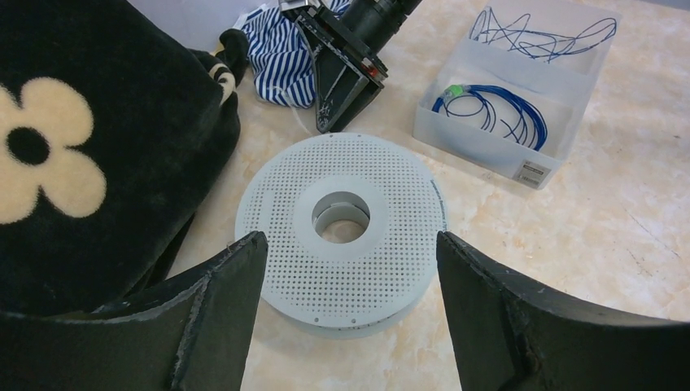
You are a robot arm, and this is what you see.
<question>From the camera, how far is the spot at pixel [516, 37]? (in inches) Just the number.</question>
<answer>21.5</answer>
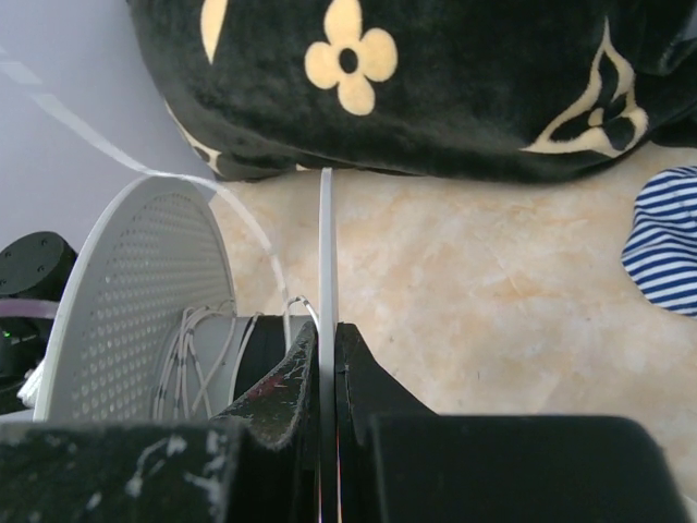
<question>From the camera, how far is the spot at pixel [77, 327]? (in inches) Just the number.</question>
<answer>4.6</answer>
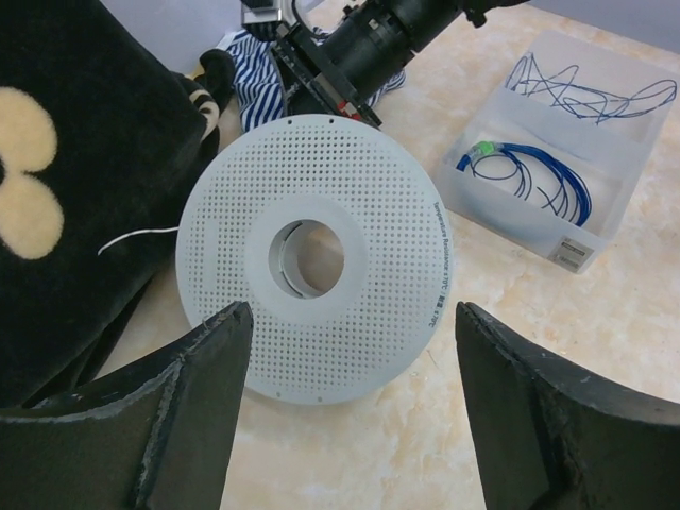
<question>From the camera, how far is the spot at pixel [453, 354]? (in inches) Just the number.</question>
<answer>15.5</answer>
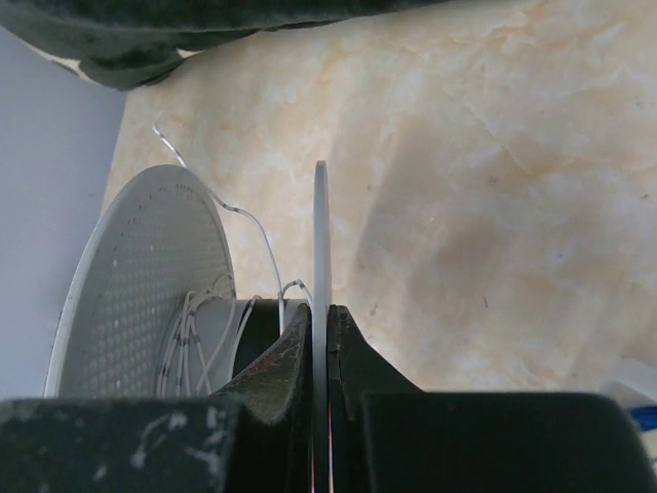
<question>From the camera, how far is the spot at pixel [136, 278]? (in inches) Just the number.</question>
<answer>5.9</answer>
